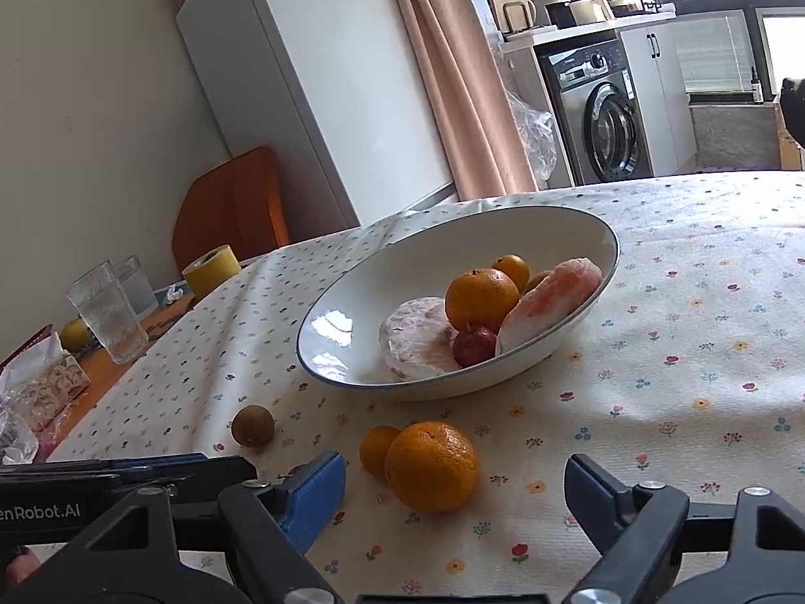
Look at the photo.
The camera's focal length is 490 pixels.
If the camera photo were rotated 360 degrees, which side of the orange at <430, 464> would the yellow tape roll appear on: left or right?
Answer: left
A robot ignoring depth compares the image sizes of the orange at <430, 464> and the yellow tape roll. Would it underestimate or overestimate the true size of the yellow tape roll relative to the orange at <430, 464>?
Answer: underestimate
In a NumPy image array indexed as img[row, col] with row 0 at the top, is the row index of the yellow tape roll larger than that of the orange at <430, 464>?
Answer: no
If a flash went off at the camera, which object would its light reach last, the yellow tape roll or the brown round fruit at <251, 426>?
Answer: the yellow tape roll
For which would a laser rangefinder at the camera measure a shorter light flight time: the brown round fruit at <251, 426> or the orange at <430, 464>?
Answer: the orange
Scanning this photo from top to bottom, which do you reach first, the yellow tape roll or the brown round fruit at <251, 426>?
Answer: the yellow tape roll
